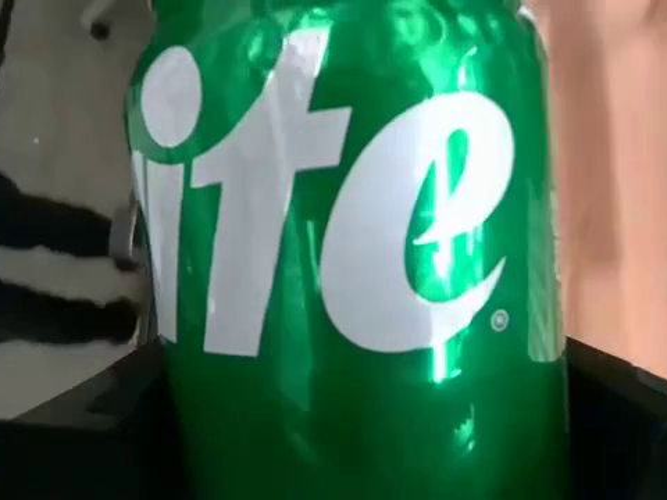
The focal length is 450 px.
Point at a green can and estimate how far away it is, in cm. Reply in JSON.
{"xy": [336, 124], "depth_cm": 6.0}
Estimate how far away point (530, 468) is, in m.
0.066
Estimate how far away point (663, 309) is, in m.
0.335
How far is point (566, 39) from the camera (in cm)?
39.7
